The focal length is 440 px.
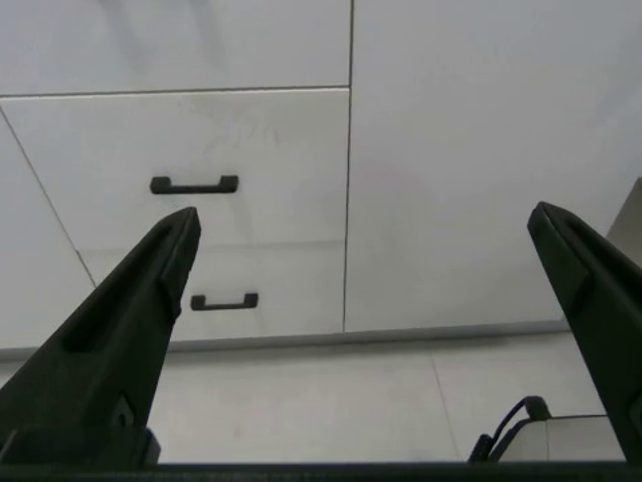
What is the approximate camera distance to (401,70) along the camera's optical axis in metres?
0.46

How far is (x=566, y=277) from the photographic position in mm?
106

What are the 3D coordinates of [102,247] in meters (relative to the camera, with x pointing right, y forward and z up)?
(-0.294, 0.597, -0.008)

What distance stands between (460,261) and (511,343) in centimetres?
30.0

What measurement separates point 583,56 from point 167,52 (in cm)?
43.9

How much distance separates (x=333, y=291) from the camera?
68.0cm

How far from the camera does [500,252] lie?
25.33 inches

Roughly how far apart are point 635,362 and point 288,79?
1.440ft

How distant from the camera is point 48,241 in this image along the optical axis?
1.928 ft

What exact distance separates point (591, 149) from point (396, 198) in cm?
25.3

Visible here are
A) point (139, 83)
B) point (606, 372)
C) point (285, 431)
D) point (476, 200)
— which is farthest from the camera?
point (285, 431)

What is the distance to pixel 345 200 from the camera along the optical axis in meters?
0.57

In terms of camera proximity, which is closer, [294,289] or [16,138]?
[16,138]

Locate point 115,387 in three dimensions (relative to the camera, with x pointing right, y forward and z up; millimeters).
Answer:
(-37, 79, -26)

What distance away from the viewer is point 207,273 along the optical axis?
2.102 feet

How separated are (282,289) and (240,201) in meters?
0.17

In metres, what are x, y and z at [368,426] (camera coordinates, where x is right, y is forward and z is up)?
(0.083, 0.736, -0.316)

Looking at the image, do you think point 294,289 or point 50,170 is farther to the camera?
point 294,289

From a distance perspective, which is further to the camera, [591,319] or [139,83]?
[139,83]

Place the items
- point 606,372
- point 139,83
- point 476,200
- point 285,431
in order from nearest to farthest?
point 606,372, point 139,83, point 476,200, point 285,431

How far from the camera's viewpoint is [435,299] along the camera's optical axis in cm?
70.5

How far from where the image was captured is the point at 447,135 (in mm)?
513

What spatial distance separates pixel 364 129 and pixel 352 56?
83 mm
